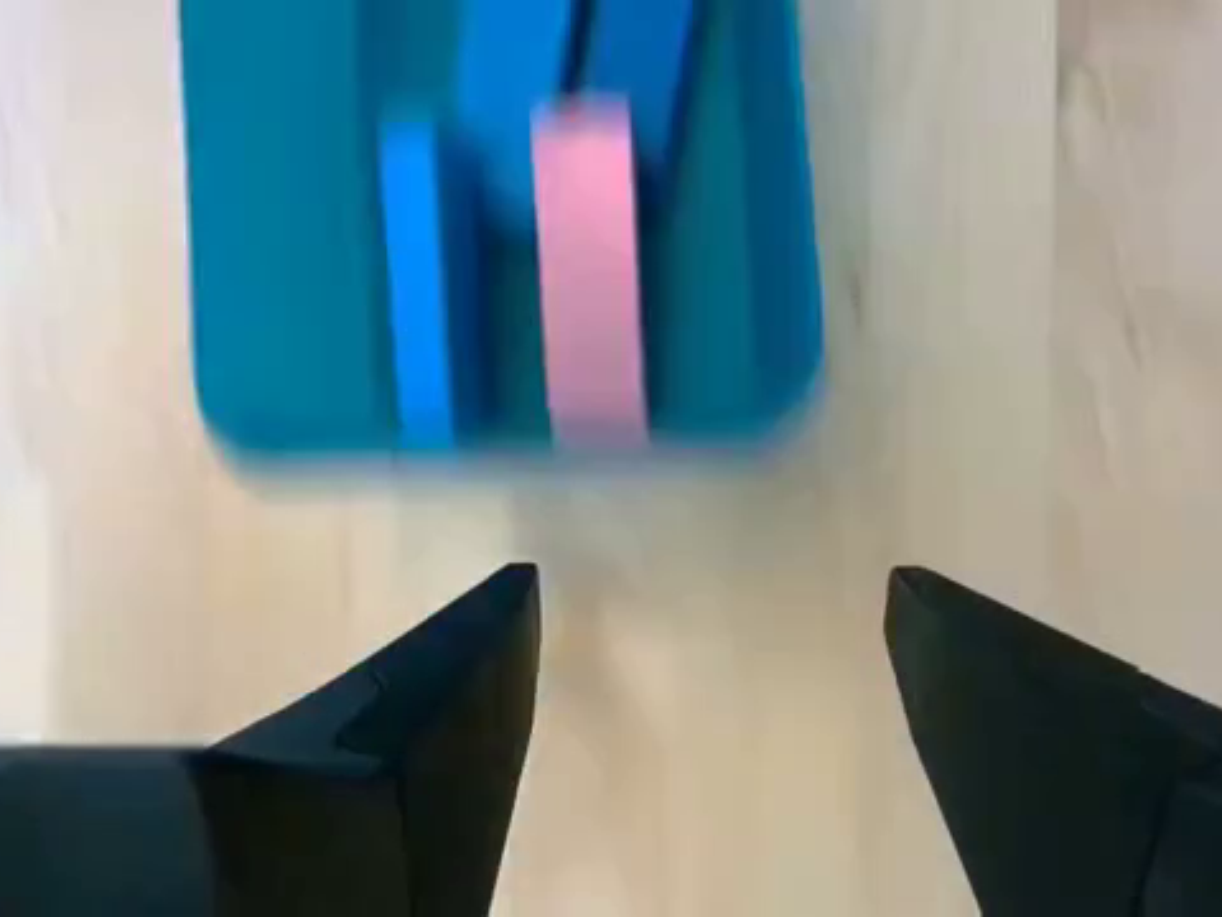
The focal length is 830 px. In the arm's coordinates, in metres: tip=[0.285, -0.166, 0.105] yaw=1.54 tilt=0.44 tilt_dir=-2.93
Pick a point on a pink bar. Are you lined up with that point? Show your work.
Pink bar: pixel (591, 268)
Spot straight below the gripper: (705, 570)
Gap right in the image ≈ -0.024 m
Gap up in the image ≈ 0.069 m
Image right, in the arm's axes = (cos(yaw), sin(yaw)) = (cos(1.54), sin(1.54)) = (0.031, 1.000)
Image up, in the arm's axes = (-sin(yaw), cos(yaw)) = (-1.000, 0.031)
Move = gap right * image right + gap up * image up = -0.024 * (0.031, 1.000) + 0.069 * (-1.000, 0.031) = (-0.070, -0.022) m
Goal = tip + move = (0.285, -0.166) + (-0.070, -0.022) = (0.215, -0.188) m
Distance to move = sqrt((-0.070)^2 + (-0.022)^2) = 0.073 m
Lined up (within 0.02 m)? 0.073 >= 0.02, so no
